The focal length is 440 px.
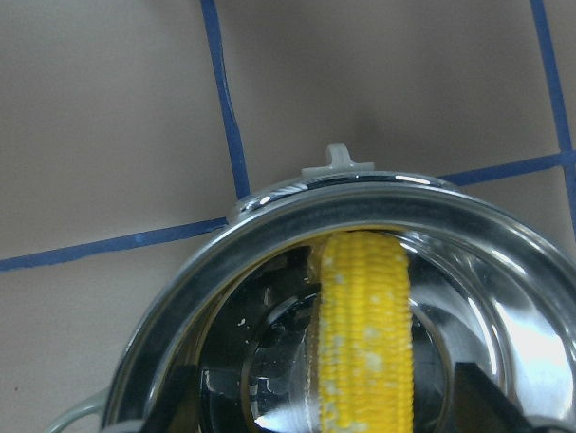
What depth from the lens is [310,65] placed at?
0.33 metres

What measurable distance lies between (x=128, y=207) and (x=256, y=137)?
10.7 centimetres

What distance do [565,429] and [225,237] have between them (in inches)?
5.25

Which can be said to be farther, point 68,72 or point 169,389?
point 68,72

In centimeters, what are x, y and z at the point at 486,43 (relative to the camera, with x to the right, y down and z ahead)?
(15.1, -13.2, 33.2)

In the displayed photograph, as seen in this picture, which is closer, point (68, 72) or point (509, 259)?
point (509, 259)

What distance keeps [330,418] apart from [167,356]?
100 millimetres

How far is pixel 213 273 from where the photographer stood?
193 mm

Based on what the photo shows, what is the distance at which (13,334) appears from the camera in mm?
320

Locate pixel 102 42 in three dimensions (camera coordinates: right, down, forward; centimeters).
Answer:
(-13.7, -12.8, 32.2)

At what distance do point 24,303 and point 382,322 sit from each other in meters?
0.26

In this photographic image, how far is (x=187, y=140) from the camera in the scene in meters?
0.33

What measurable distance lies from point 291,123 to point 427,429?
8.89 inches

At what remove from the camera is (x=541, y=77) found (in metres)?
0.33

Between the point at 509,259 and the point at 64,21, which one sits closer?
the point at 509,259

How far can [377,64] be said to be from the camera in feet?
1.08

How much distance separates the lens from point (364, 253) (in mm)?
236

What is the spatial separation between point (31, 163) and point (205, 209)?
0.13 metres

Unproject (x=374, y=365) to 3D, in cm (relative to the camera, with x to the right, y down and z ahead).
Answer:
(4.6, 8.0, 23.5)

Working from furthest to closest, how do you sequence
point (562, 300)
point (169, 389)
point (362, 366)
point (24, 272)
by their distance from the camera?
point (24, 272), point (362, 366), point (562, 300), point (169, 389)

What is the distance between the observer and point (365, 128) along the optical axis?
1.078 ft

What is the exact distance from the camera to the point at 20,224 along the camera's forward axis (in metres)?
0.32

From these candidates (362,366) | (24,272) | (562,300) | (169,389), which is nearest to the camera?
(169,389)
